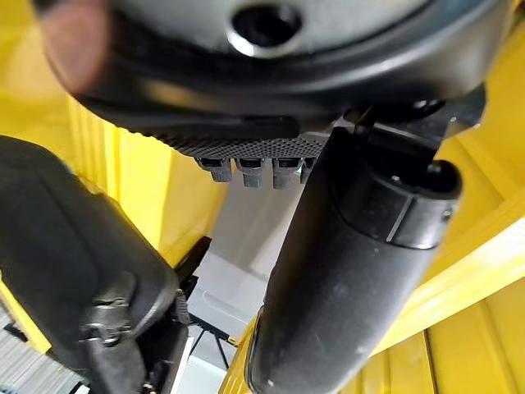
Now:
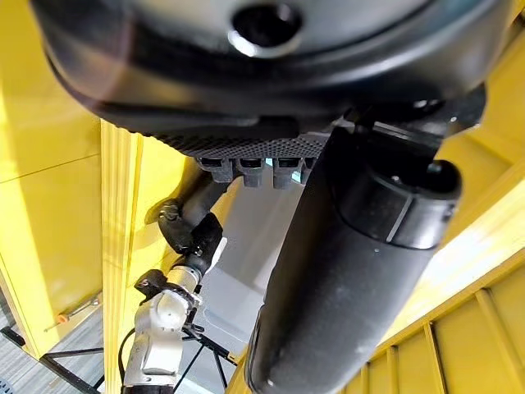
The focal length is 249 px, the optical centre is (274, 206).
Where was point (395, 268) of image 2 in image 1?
on the gripper
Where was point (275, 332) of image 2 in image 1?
on the gripper
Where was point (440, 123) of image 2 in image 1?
on the gripper
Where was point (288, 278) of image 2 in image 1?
on the gripper
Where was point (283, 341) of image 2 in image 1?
on the gripper
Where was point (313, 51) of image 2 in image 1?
on the gripper
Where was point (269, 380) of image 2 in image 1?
on the gripper
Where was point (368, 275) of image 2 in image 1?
on the gripper
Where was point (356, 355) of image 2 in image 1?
on the gripper
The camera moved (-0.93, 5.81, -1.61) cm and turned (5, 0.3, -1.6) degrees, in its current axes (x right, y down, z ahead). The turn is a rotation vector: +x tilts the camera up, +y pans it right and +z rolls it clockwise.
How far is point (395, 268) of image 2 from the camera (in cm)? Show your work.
In image 1: it moves with the camera, so can't triangulate
Depth ≈ 6.5 cm
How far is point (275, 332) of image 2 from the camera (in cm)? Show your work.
In image 1: it moves with the camera, so can't triangulate
Depth ≈ 8.5 cm
